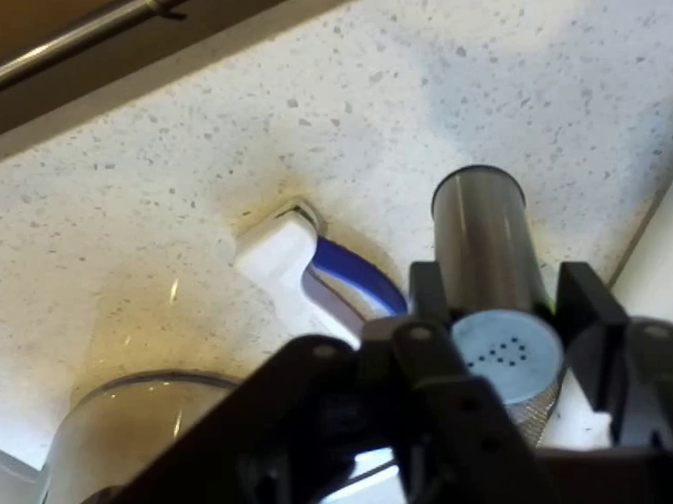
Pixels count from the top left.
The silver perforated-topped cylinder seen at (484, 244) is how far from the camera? 17.2 cm
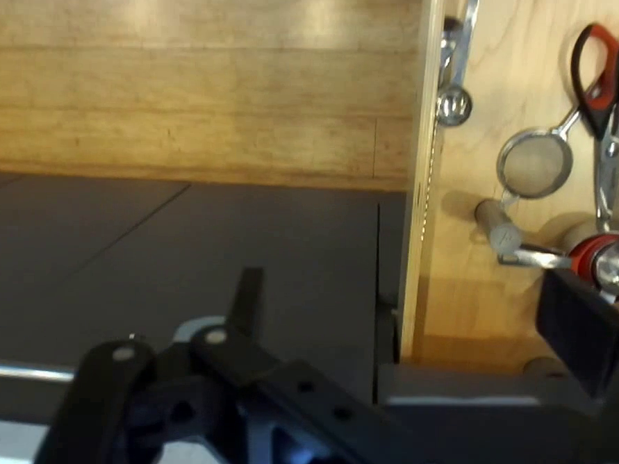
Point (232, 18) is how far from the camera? 113.4 cm
